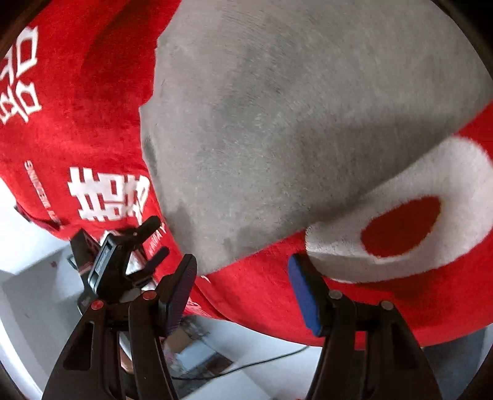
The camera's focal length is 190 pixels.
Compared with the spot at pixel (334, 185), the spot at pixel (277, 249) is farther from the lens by 0.046 m.
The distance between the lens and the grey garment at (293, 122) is 0.084 m.
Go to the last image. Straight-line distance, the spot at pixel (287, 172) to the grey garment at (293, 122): 0.026 m.
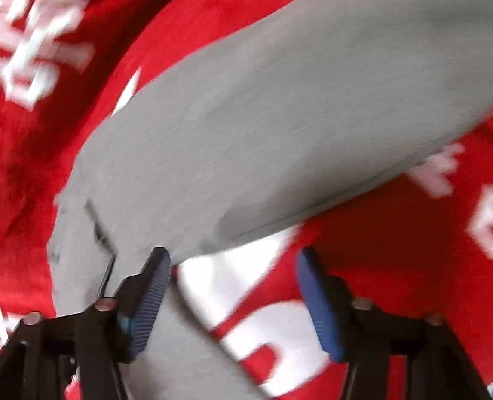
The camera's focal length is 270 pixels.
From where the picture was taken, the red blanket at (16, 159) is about 0.224 m away.
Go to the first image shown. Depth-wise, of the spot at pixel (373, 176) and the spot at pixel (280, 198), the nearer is the spot at pixel (373, 176).
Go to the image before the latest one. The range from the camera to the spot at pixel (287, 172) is 0.097 m.
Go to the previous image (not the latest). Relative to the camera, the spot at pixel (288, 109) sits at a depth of 0.083 m.
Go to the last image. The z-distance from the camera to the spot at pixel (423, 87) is 0.099 m.
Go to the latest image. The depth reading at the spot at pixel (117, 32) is 0.193 m.
